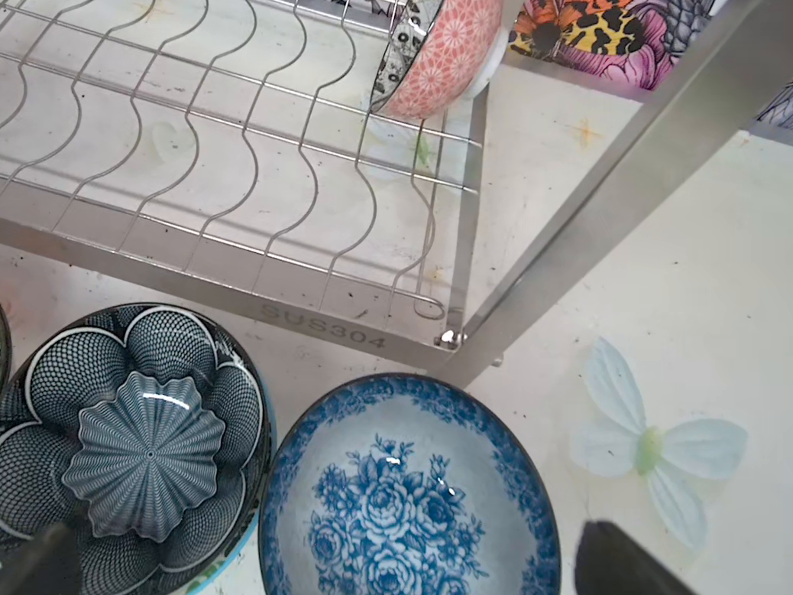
The blue-white bowl at (410,489) has a depth from the camera of 25.2 cm.
